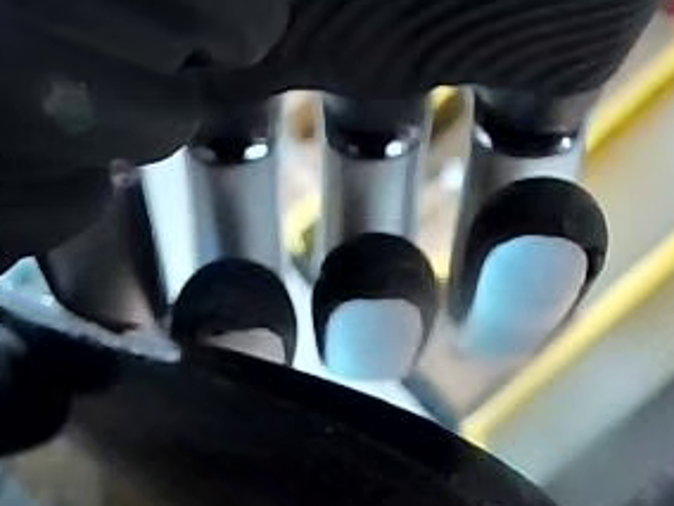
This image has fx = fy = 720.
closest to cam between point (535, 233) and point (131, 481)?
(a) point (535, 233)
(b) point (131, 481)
b
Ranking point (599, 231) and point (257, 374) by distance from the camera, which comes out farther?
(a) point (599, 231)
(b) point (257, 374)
a
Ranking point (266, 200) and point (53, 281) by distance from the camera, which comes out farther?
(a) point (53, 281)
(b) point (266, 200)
b
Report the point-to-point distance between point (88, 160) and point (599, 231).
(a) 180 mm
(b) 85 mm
b
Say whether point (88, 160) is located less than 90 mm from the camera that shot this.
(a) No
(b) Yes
b
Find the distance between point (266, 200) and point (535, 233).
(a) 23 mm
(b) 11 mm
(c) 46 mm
c
